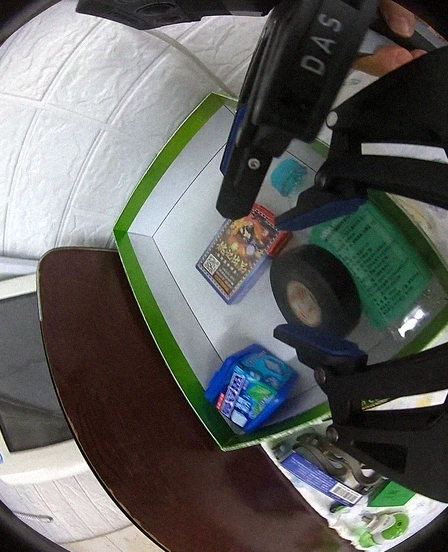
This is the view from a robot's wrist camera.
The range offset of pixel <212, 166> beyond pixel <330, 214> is 15.8 centimeters.
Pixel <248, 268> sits 18.8 centimeters from the camera.
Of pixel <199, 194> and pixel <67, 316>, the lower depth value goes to pixel <67, 316>.
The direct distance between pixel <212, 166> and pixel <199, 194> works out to 4.0 centimeters.
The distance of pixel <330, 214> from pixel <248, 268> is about 11.0 centimeters.
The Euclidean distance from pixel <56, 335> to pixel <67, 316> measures 2.2 centimeters.
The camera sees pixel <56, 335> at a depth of 12.7 centimeters.
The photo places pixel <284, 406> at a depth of 15.6 centimeters.
